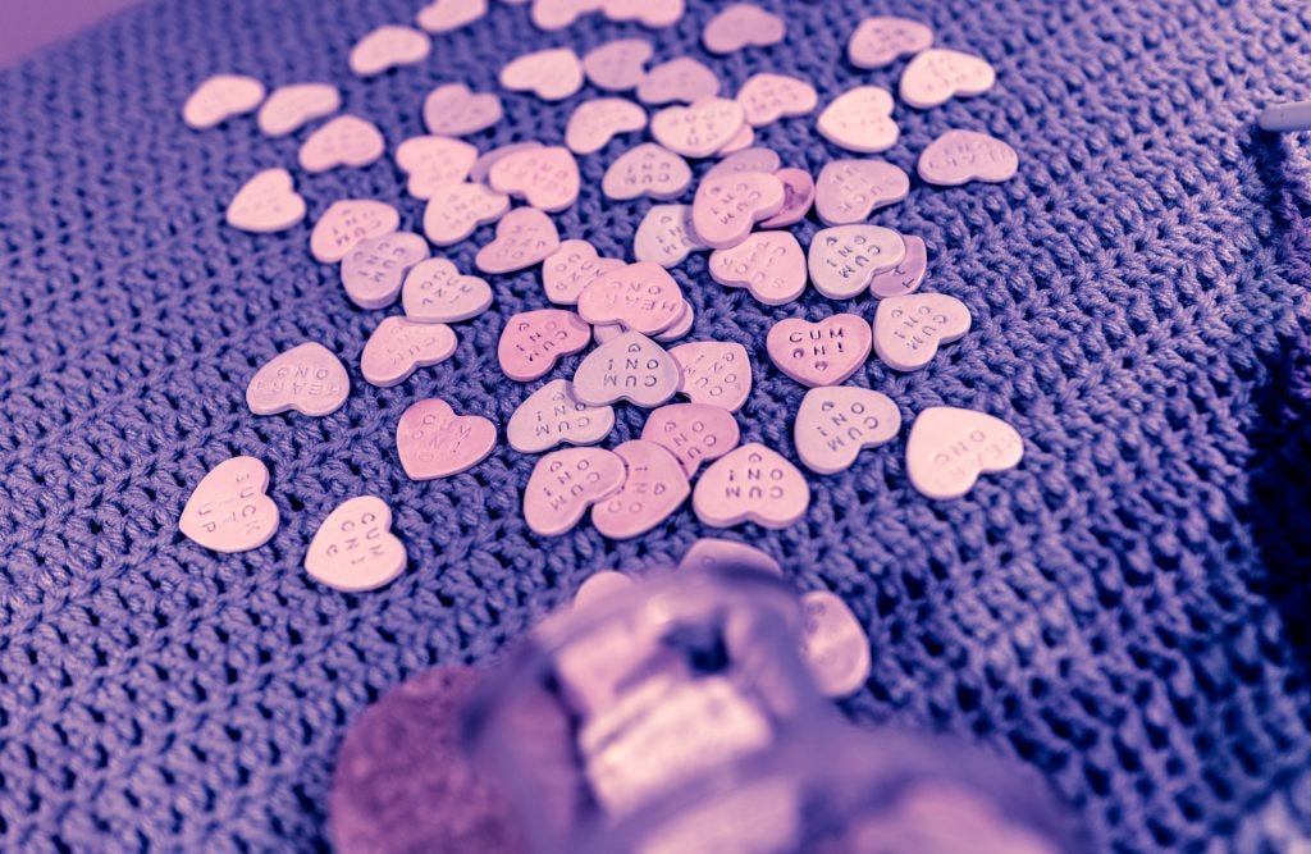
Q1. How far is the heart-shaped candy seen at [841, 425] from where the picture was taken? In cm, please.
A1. The depth is 22.7 cm.

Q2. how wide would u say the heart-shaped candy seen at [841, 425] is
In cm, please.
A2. The heart-shaped candy seen at [841, 425]: about 1.7 cm.

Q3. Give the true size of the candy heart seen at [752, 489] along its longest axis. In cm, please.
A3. Probably 1.8 cm.

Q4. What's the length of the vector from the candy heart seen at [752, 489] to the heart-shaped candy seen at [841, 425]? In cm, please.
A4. Roughly 1.8 cm.

